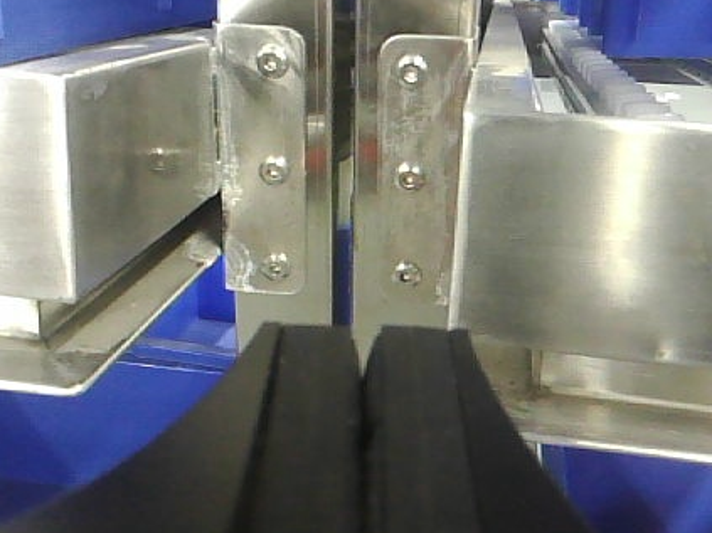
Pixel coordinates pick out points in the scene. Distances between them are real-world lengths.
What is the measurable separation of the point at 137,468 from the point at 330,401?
0.084 feet

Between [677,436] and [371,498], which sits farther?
[677,436]

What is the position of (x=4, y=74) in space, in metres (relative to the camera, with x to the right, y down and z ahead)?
(-0.101, -0.055, 0.237)

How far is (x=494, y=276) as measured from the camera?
0.785 ft

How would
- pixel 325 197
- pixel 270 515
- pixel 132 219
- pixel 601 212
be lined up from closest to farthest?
pixel 270 515 → pixel 601 212 → pixel 132 219 → pixel 325 197

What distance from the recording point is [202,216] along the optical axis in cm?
41.4

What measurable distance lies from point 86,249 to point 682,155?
181 mm

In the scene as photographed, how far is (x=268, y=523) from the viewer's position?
0.246ft

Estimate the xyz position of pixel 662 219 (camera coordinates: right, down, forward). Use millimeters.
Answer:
(83, -13, 229)

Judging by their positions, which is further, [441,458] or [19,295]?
[19,295]

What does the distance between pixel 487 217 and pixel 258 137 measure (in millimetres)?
165

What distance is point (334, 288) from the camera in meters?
0.413

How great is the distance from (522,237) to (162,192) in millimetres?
157

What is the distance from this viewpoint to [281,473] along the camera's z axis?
0.270ft

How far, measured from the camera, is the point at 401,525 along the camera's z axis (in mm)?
75

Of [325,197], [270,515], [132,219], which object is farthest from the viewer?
[325,197]

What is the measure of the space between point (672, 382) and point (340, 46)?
0.621 feet

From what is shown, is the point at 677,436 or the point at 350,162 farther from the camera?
the point at 350,162

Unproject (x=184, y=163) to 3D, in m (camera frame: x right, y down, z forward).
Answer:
(-0.071, -0.042, 0.344)

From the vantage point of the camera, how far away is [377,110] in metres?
0.356

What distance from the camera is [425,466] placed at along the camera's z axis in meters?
0.083

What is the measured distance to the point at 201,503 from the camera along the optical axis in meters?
0.072

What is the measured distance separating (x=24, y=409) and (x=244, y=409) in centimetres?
92.5
